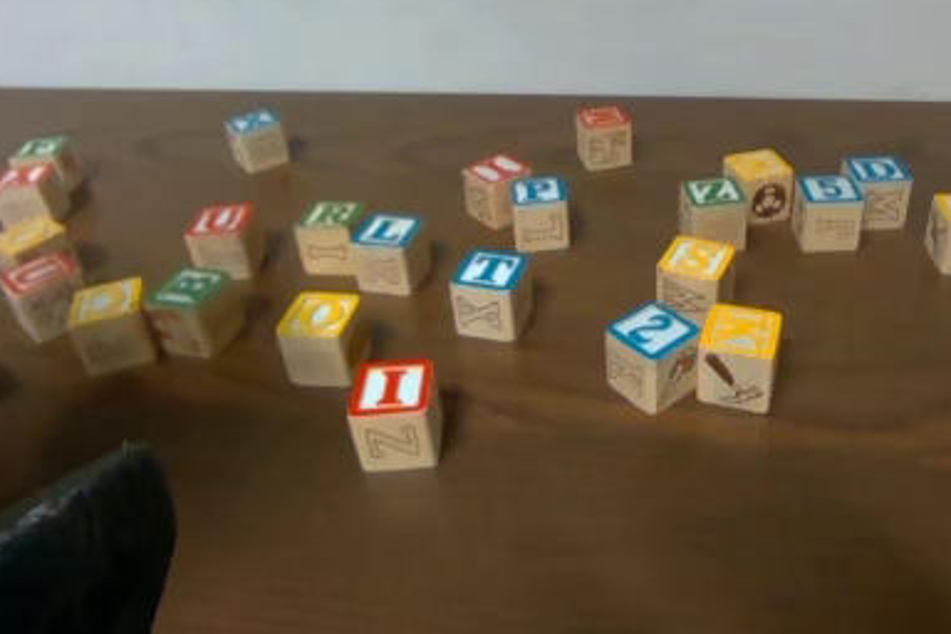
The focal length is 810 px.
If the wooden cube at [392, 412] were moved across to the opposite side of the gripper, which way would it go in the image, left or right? right
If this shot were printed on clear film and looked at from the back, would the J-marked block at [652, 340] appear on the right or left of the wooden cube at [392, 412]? left
